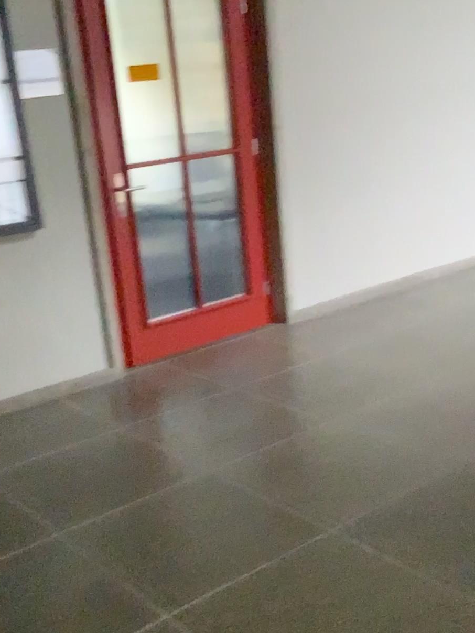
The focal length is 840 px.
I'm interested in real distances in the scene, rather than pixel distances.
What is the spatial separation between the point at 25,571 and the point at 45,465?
875 mm

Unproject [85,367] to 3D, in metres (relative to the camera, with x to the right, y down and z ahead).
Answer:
(-0.83, 0.28, 4.55)

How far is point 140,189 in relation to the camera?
4.71 metres

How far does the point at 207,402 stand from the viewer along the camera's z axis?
4.12 meters

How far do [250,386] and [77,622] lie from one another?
2.02m

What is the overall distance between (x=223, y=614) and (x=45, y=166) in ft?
8.58

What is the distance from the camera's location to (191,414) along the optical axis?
3990 mm

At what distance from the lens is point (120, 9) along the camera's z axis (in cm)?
445

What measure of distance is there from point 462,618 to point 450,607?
0.06 m

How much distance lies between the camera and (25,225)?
4.21 metres

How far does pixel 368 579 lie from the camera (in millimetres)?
2532

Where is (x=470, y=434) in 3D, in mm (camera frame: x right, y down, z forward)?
(978, 495, 3528)

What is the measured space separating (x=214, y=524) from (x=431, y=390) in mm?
1532

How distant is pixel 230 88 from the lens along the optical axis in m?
4.98

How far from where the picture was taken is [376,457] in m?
3.38

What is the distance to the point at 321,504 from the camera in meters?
3.03

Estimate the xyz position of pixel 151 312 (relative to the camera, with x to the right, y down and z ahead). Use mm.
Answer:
(-500, -25, 4902)
